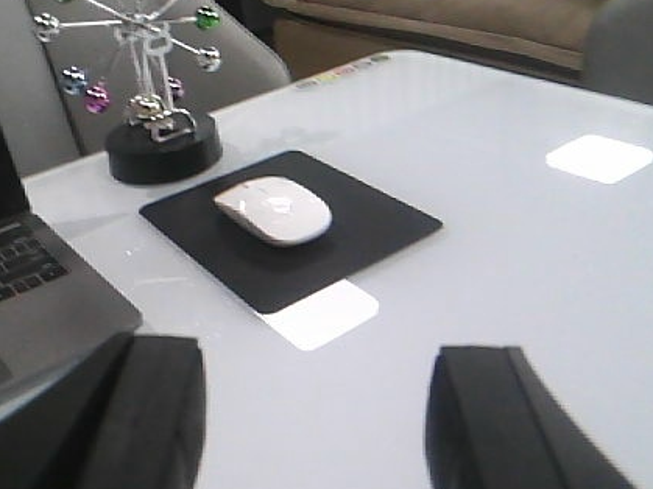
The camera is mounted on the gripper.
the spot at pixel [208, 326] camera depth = 497 mm
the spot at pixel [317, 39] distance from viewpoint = 1624 mm
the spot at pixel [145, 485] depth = 84 mm
